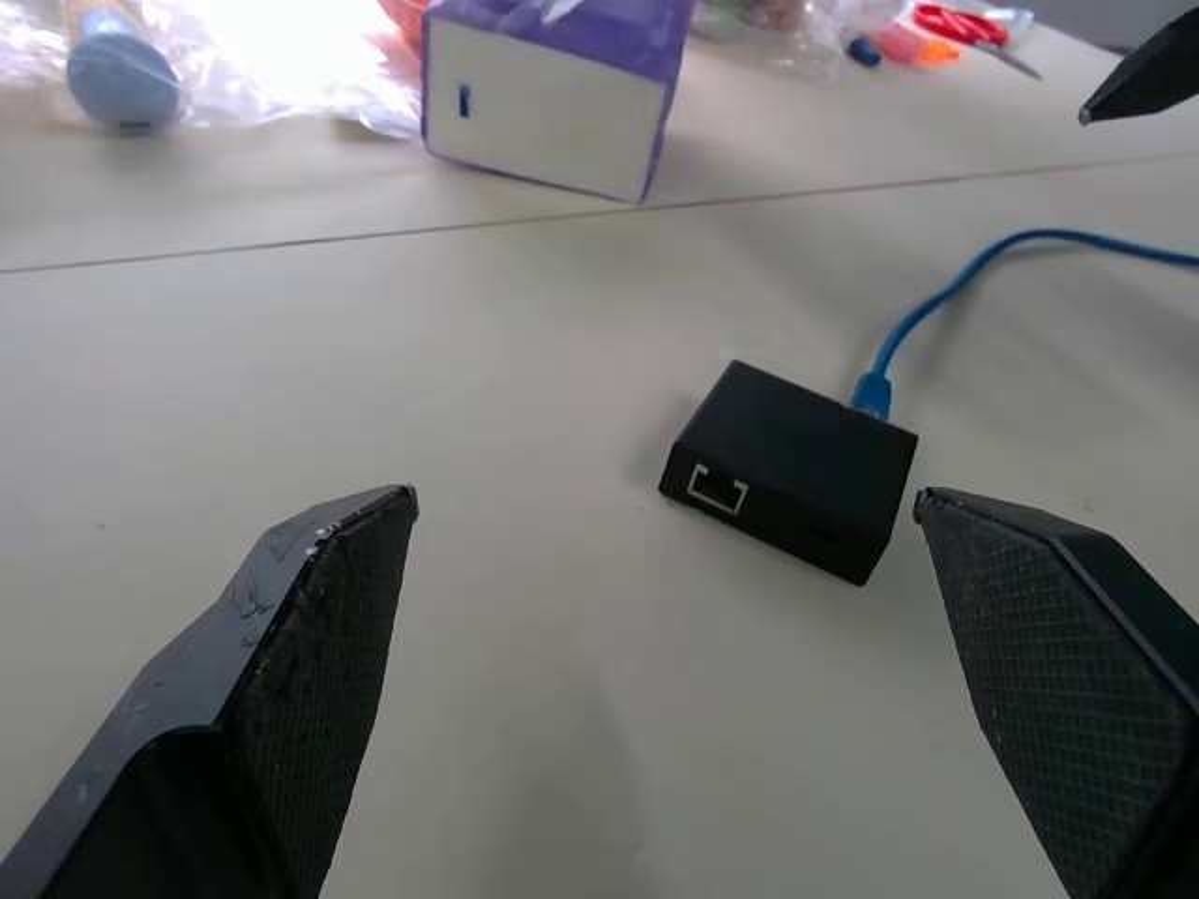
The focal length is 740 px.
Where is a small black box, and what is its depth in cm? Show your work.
Location: (776, 459)
Opposite edges: (692, 420), (895, 514)
Size in the image = sqrt((895 - 692)**2 + (514 - 420)**2) = 224 px
Actual size ~ 5.3 cm
Depth = focal length * actual size / size in the image = 740 * 5.3 / 224 = 17.5 cm
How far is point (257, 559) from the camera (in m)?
0.073
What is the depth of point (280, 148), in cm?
26.6
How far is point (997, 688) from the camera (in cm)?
8.3
